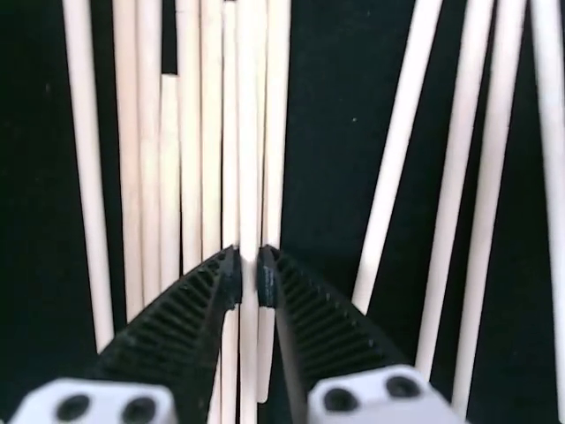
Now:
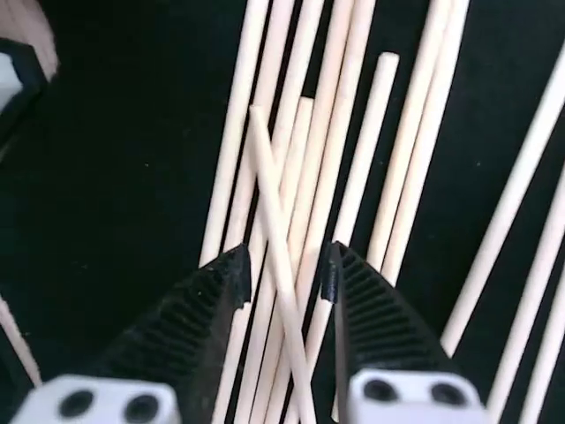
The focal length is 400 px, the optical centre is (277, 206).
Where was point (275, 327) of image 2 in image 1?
hidden
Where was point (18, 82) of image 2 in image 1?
out of view
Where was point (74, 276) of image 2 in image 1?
out of view
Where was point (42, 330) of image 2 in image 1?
out of view
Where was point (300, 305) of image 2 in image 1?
hidden
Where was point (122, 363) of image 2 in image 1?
on the gripper
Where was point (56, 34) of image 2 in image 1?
out of view
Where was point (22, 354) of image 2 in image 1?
out of view
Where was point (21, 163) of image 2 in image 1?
out of view
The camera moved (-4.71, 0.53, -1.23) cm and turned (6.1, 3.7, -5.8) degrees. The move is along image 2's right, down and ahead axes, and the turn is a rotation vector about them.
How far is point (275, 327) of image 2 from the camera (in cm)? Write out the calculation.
Match in image 1: hidden, so can't triangulate
Depth by eye ≈ 14.3 cm
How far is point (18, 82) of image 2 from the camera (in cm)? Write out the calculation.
Match in image 1: out of view, so can't triangulate
Depth by eye ≈ 11.1 cm
